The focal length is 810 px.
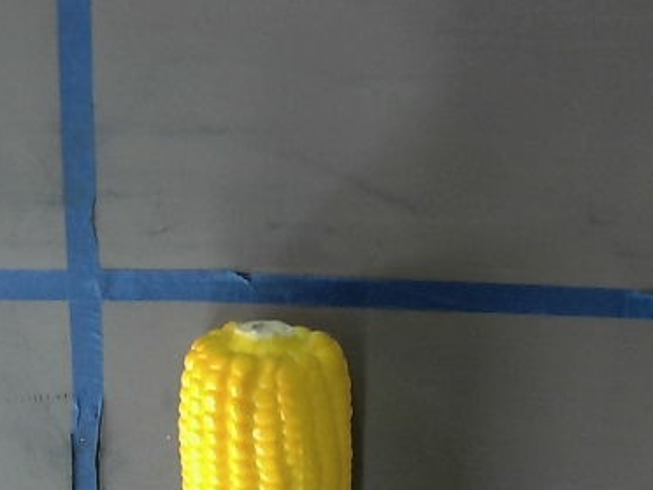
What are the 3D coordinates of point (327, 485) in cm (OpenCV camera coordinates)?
(0.0, 7.0, 23.1)

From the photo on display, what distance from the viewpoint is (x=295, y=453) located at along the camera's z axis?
0.223m

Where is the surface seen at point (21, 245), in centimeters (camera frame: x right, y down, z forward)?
(-9.8, 0.0, 25.9)

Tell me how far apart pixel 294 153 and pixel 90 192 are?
0.215 feet

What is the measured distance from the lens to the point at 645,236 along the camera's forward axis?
0.261 metres

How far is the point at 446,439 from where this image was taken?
0.271 metres

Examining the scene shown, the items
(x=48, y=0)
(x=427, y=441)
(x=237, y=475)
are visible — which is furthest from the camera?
(x=427, y=441)

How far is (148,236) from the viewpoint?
259mm

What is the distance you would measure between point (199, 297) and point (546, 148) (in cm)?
11.9

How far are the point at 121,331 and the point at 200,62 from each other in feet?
0.293

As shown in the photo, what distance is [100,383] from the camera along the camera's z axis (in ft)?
0.875

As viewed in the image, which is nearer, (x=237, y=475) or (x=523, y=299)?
(x=237, y=475)

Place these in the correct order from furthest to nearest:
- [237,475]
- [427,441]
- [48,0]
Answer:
[427,441], [48,0], [237,475]

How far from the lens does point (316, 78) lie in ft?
0.827

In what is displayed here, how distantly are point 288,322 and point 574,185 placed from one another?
100mm

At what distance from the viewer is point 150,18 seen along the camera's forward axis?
249 mm

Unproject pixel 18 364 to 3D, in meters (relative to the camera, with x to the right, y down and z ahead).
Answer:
(-0.102, 0.040, 0.265)

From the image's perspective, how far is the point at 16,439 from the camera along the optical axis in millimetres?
269

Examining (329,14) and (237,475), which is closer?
(237,475)

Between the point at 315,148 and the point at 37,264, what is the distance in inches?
3.80

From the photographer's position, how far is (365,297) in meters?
0.263

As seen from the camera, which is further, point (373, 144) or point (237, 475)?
point (373, 144)

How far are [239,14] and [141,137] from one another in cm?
4.8
